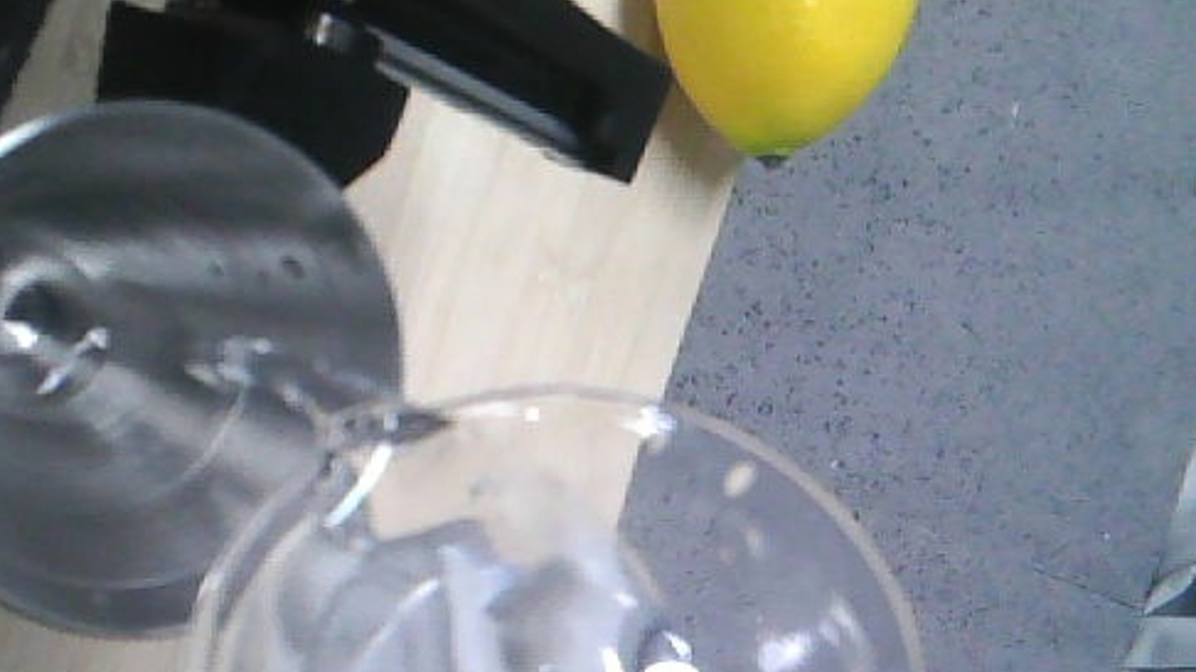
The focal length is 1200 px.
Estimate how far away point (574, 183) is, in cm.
31.6
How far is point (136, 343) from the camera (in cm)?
11.5
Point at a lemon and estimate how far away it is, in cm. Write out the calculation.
Position in the image: (781, 33)
Endpoints: (665, 48), (899, 48)
Span in pixels = 899 - 665 = 234 px
Physical span ≈ 5.6 cm
Depth = focal length · physical span / span in pixels = 1200 · 5.6 / 234 = 28.7 cm
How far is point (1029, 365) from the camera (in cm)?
47.4
